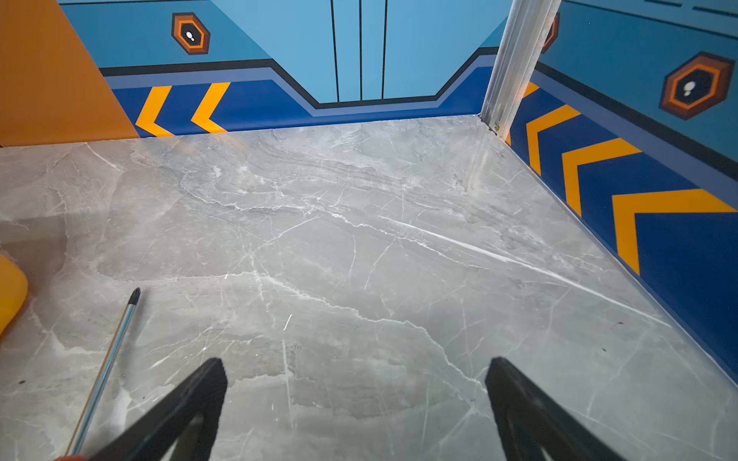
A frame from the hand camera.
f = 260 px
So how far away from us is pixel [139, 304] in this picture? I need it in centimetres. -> 20.3 centimetres, roughly.
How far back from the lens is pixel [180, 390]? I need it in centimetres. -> That's 7.3 centimetres.
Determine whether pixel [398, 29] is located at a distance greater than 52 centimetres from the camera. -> No
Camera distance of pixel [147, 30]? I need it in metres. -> I'd say 0.330 metres.
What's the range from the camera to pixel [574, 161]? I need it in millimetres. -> The camera is 329 millimetres from pixel [574, 161].
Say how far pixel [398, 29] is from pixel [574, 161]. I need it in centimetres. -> Around 28.7 centimetres.
